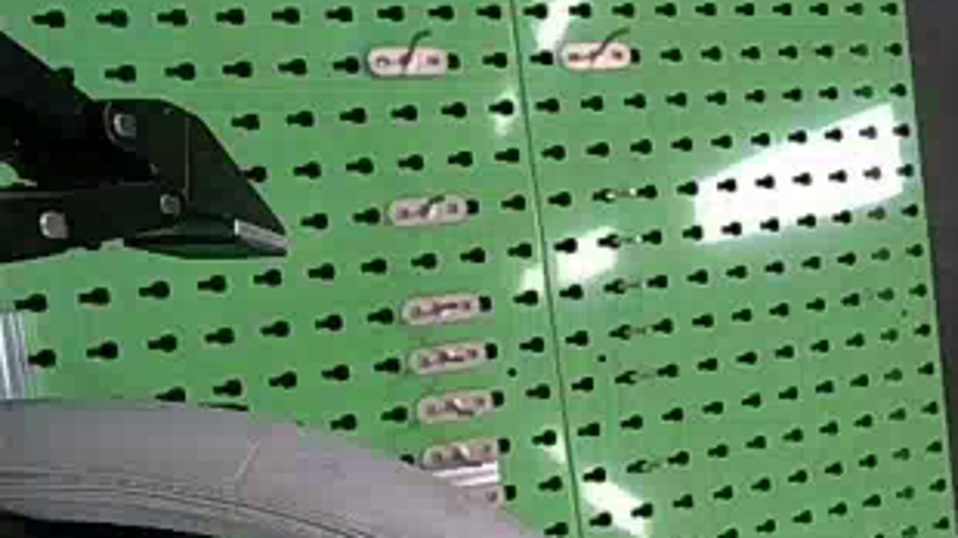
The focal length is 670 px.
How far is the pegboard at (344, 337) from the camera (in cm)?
72.5
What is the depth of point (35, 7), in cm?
59.0
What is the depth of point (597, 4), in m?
0.725
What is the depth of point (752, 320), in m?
0.773
